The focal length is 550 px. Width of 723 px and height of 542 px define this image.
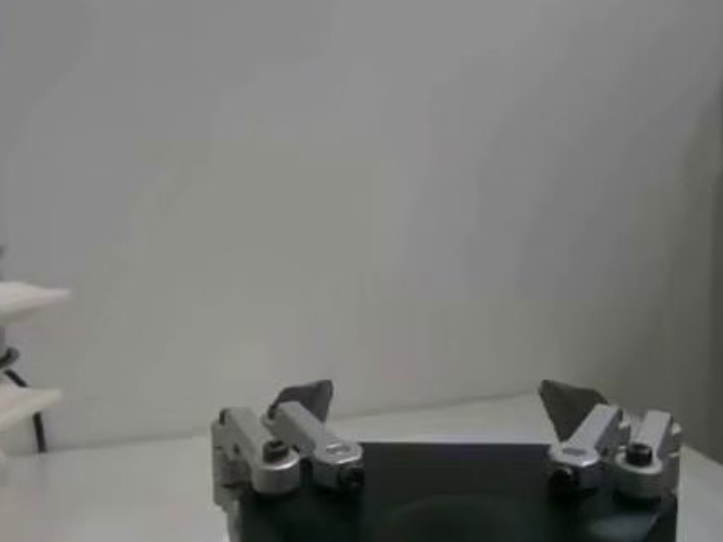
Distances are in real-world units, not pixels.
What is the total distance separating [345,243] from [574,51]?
0.386 m

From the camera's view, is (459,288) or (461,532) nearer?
(461,532)

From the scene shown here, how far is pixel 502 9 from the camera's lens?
26.19 inches

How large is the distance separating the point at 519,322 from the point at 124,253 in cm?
48.5

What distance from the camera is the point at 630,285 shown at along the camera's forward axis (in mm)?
709

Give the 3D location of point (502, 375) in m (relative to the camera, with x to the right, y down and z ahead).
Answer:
(0.185, 0.136, 0.700)

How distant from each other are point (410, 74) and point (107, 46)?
1.128ft

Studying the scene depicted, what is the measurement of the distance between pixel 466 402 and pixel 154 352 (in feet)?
1.240

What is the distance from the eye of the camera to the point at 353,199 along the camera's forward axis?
0.668 m

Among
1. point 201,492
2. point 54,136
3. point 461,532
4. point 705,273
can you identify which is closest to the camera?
point 461,532

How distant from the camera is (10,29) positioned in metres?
0.625

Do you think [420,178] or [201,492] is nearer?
[201,492]

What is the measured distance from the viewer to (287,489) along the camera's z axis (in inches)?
5.67

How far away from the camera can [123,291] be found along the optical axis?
2.146 ft

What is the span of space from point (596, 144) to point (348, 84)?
0.330 metres

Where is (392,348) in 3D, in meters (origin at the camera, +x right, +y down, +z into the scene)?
(0.040, 0.096, 0.684)

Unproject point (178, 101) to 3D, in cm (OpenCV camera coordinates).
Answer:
(-20.8, -19.4, 64.3)

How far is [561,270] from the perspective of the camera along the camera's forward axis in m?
0.700

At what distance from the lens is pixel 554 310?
2.305ft

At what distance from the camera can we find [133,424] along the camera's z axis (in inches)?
26.16

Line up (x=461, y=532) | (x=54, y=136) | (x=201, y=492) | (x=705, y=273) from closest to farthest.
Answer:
(x=461, y=532) < (x=201, y=492) < (x=54, y=136) < (x=705, y=273)

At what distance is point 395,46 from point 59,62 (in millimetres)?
378

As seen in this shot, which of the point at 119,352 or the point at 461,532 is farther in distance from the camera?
the point at 119,352
